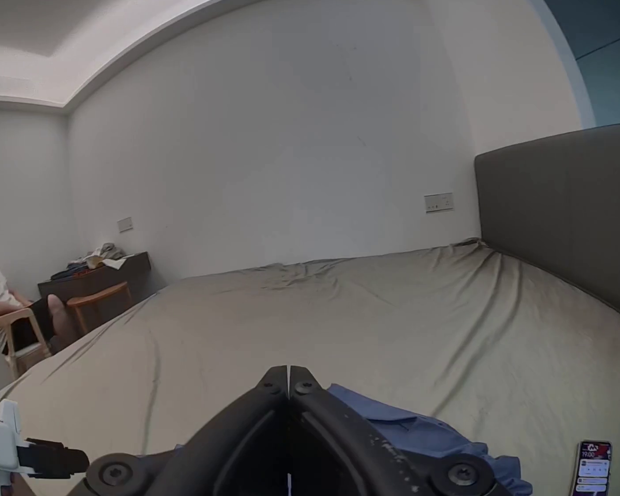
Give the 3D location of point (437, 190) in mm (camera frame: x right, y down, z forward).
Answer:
(728, -330, 1296)

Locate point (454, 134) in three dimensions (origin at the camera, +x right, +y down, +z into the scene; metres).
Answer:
(0.838, -0.662, 1.213)

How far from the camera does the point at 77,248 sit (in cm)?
170.7

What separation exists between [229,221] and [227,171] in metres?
0.317

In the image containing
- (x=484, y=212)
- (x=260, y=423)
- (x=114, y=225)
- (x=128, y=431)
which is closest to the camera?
(x=260, y=423)

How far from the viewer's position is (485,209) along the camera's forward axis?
3.805ft

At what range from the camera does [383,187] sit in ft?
4.403

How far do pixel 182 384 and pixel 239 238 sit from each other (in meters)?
1.102

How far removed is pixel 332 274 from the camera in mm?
1190

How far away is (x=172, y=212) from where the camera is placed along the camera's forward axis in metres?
1.542

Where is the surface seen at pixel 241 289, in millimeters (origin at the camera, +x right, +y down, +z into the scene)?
(-336, 201, 1187)

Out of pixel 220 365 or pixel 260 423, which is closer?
pixel 260 423

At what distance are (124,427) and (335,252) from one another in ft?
4.215

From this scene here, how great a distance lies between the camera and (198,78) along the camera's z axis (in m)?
1.328

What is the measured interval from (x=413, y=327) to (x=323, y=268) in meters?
0.740

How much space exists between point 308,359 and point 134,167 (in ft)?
6.022

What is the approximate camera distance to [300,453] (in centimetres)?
7.3

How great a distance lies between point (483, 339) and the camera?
18.89 inches

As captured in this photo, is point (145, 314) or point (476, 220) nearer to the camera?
point (145, 314)

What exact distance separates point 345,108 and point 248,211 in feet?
2.717

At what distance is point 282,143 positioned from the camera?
1367 mm

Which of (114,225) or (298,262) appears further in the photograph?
(114,225)

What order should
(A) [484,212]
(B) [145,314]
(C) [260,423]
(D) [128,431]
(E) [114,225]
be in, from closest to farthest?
(C) [260,423] < (D) [128,431] < (B) [145,314] < (A) [484,212] < (E) [114,225]
